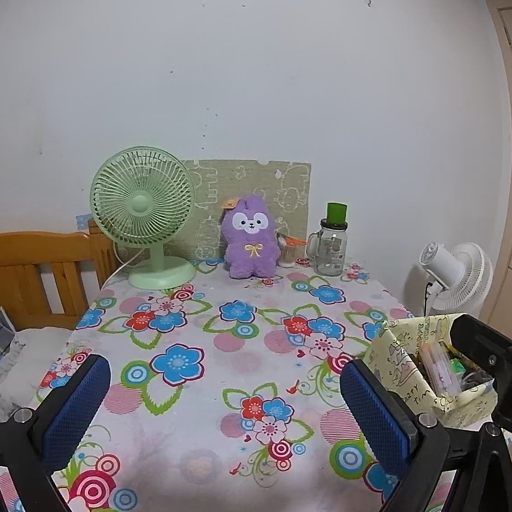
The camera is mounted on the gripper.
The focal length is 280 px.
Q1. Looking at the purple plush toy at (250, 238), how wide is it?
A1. approx. 13.3 cm

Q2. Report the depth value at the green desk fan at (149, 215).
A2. approx. 52.2 cm

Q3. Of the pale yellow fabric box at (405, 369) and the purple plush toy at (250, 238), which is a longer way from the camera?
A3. the purple plush toy

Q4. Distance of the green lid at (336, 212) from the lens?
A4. approx. 63.3 cm

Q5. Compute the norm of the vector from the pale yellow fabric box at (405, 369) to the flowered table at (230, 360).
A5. approx. 25.7 cm

